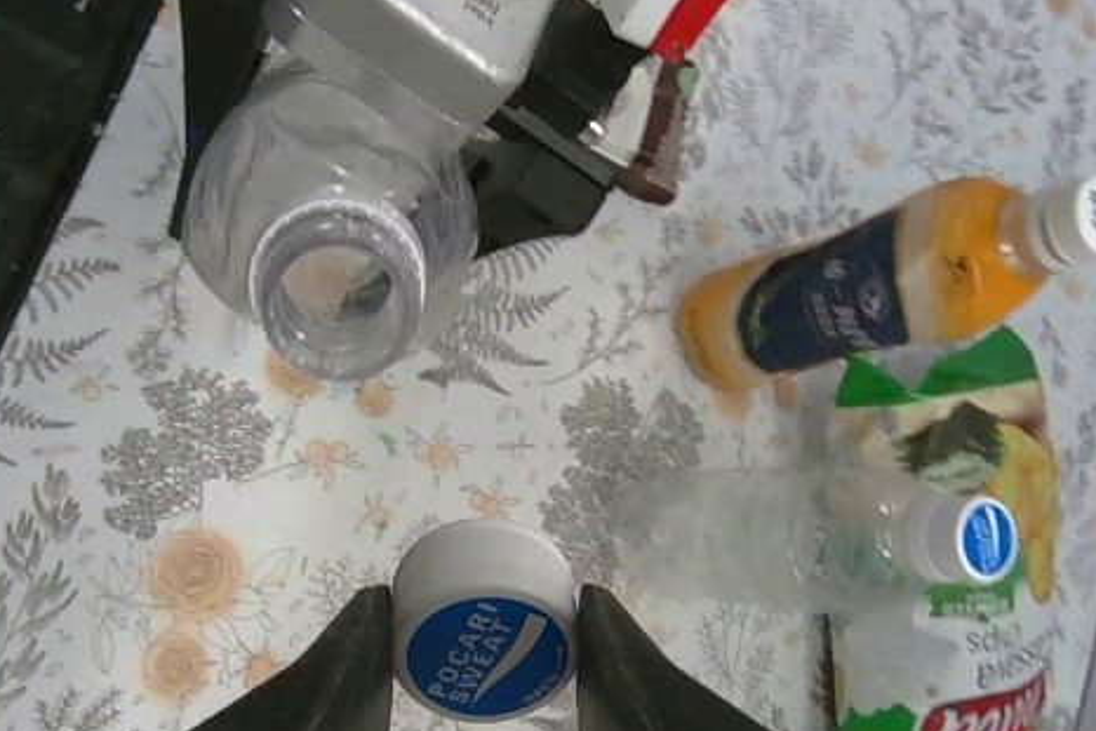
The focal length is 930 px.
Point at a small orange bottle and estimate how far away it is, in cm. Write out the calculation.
Position in the image: (937, 269)
Opposite edges: (880, 215), (930, 341)
Apparent span = √((930 - 880)² + (341 - 215)²) = 136 px
Real span ≈ 5.7 cm
Depth = focal length · real span / apparent span = 930 · 5.7 / 136 = 39.0 cm
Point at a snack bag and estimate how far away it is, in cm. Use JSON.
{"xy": [944, 682], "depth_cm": 47.9}
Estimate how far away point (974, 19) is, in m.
0.622
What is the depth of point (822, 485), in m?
0.358
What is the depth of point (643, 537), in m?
0.467
